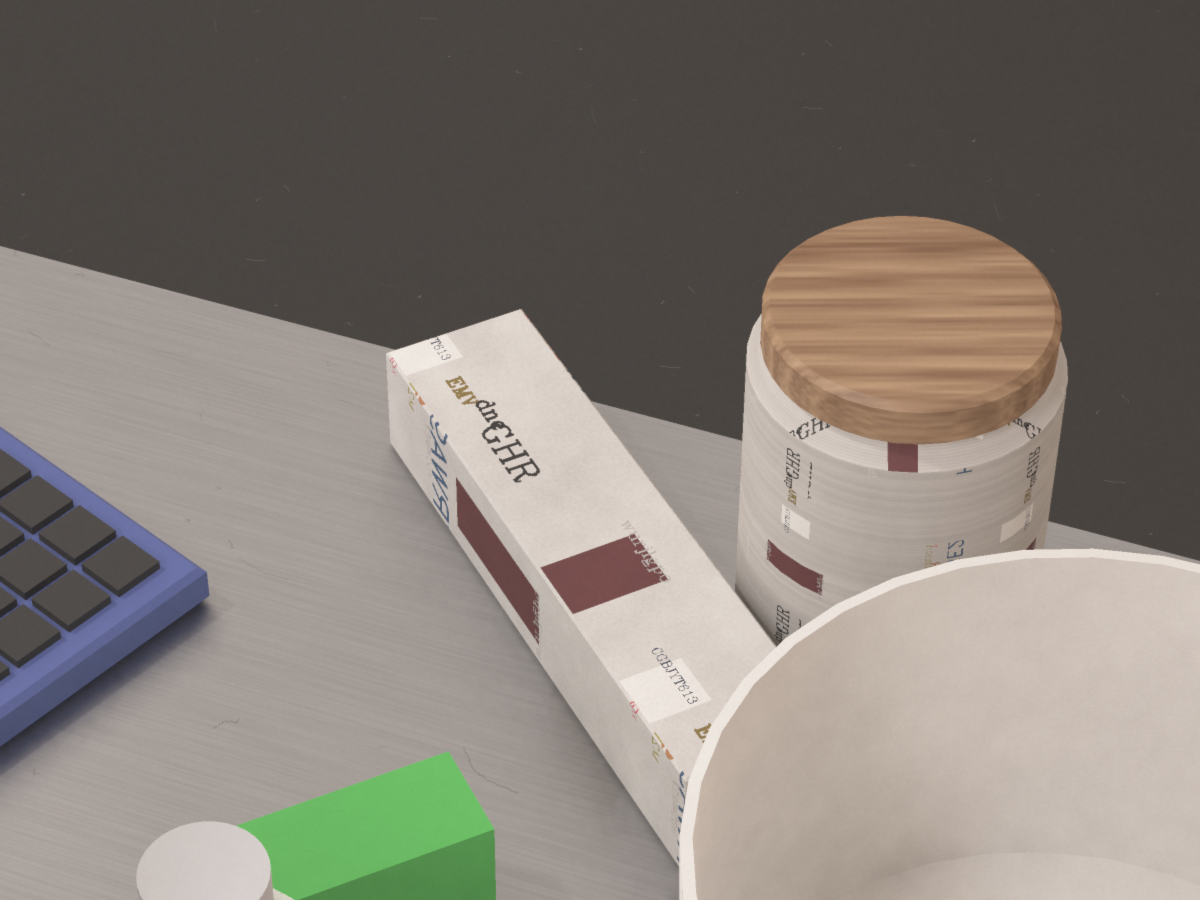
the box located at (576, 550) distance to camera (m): 0.92
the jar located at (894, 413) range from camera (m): 0.84
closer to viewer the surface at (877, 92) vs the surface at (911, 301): surface at (911, 301)
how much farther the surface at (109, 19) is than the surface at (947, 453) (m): 1.82
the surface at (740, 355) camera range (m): 2.38
